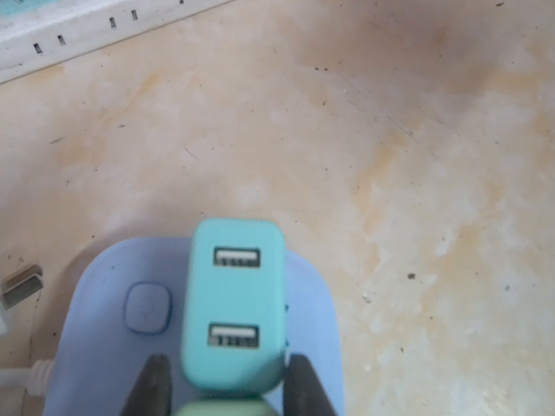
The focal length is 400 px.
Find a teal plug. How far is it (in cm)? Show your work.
Location: (233, 341)
Edge pixels: (184, 305), (284, 310)
Size in the image = sqrt((284 - 184)^2 + (310 - 305)^2) = 100 px
Physical size ≈ 2.5 cm
Distance from the camera = focal length * physical size / size in the image = 400 * 2.5 / 100 = 10.0 cm
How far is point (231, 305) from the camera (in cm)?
9.9
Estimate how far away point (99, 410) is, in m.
0.13
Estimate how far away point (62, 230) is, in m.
0.18
